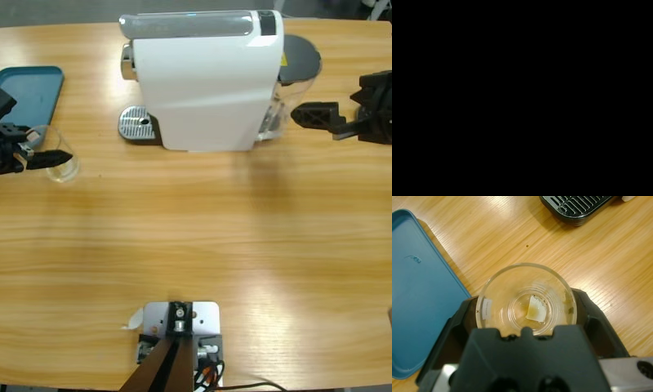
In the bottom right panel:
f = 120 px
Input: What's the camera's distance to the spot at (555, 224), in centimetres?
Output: That's 17.5 centimetres.
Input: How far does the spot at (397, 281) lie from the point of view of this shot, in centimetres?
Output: It's roughly 19.0 centimetres from the lens.
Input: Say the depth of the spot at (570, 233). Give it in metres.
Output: Roughly 0.172 metres from the viewpoint.
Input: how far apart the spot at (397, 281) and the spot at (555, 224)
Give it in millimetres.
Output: About 263 millimetres.
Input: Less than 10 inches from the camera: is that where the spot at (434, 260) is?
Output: Yes.
